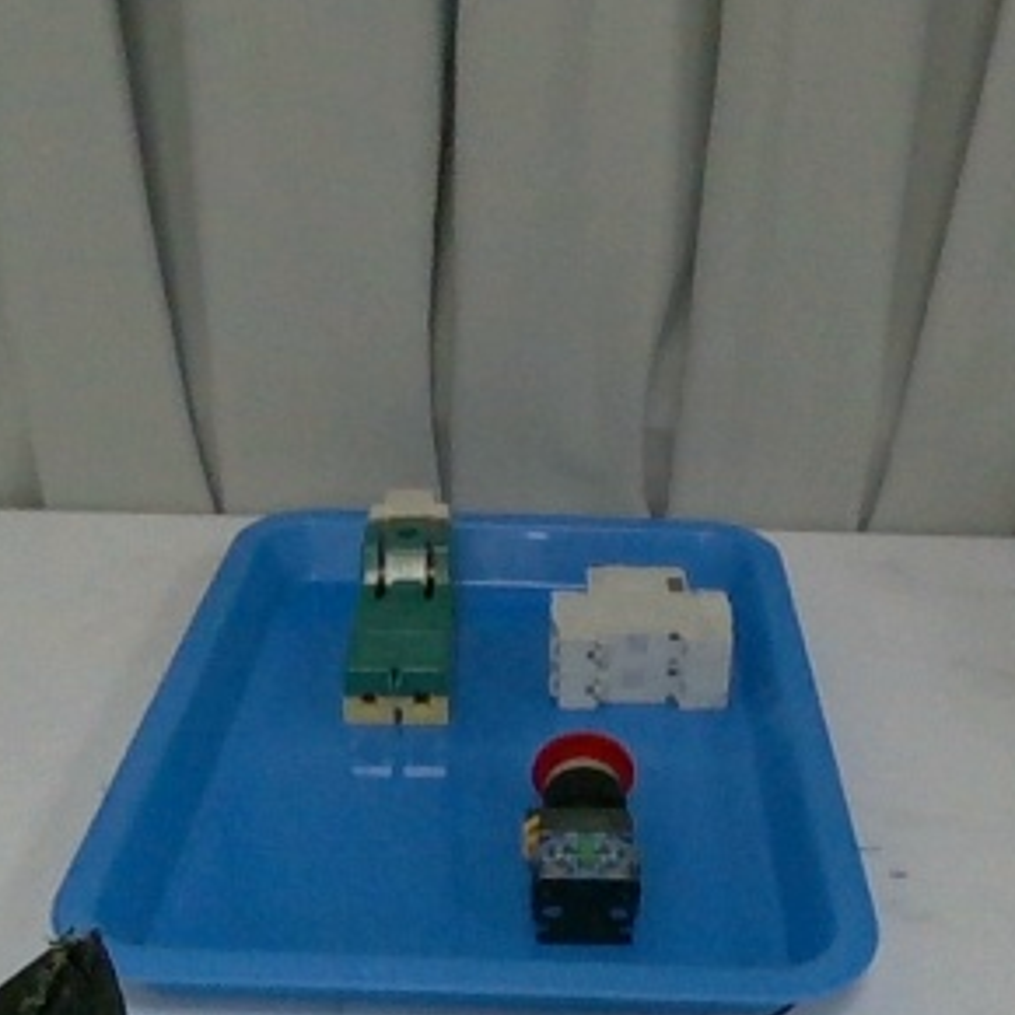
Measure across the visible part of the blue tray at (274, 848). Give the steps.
True span ~ 26.0 cm
Edge pixels: (134, 744), (834, 776)
Apparent span = sqrt((834 - 134)**2 + (776 - 744)**2) = 701 px
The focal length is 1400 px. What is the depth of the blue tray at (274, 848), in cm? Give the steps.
Distance = focal length * true span / apparent span = 1400 * 26.0 / 701 = 51.9 cm
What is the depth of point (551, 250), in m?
0.681
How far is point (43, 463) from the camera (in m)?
0.745
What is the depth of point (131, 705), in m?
0.602
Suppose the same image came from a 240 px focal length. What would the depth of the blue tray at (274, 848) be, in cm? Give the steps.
Distance = focal length * true span / apparent span = 240 * 26.0 / 701 = 8.9 cm
